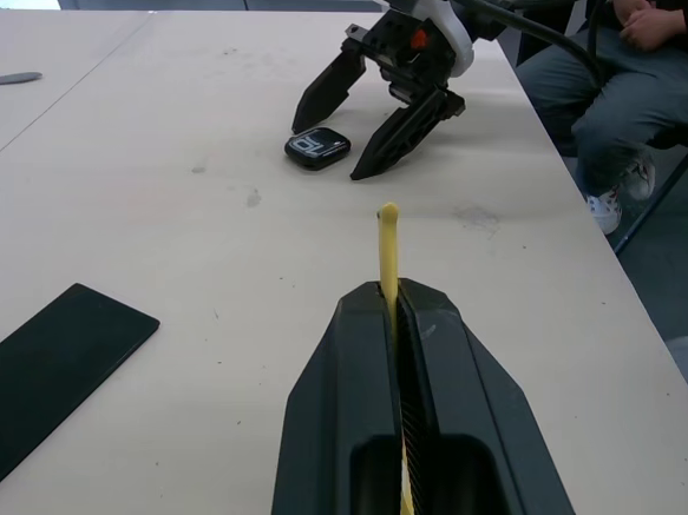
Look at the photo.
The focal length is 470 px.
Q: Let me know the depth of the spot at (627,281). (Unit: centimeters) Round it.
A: About 24 cm.
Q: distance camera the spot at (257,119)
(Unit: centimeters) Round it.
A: About 37 cm.
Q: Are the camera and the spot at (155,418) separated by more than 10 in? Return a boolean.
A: False
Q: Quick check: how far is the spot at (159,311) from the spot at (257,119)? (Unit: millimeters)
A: About 202 mm.
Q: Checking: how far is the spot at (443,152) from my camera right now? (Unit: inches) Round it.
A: About 13 in.
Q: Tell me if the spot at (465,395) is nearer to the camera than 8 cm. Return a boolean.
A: True
